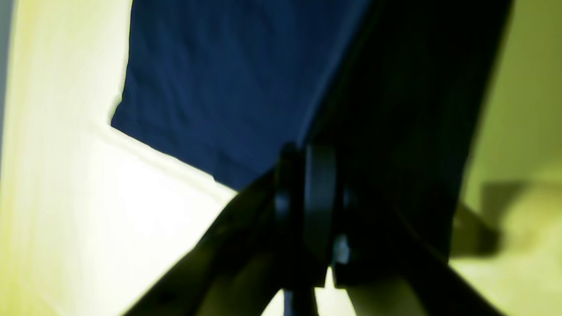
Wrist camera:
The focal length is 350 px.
Could you check if the spot at pixel (44, 123) is closer to the camera than 300 mm? Yes or no?
no

Is distance camera to the spot at pixel (512, 35) smaller than 87 mm? Yes or no?
no

When you look at this picture and think about how far things are from the camera, which would you say is nearer, the spot at pixel (116, 84) or the spot at pixel (333, 9)?
the spot at pixel (333, 9)

Estimate the true distance between the spot at pixel (333, 9) and the spot at pixel (282, 93). In millimetres, please.
72 mm

Seen from the camera, which is farther off, the spot at pixel (90, 157) or the spot at pixel (282, 93)?
the spot at pixel (90, 157)

Give me the depth of the spot at pixel (261, 35). In millimetres, please.
293 mm

